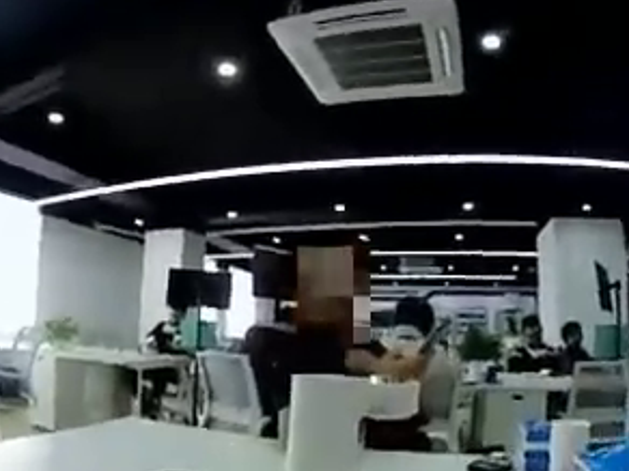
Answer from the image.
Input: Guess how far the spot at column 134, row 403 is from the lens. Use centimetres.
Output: 394.7 cm
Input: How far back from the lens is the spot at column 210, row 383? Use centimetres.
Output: 256.7 cm
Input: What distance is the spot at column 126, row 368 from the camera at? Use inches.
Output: 157.3 in
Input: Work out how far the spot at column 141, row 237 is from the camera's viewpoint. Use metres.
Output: 6.413 m
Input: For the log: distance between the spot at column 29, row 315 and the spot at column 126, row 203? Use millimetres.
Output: 2025 mm
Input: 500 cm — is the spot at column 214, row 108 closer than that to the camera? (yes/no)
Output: Yes
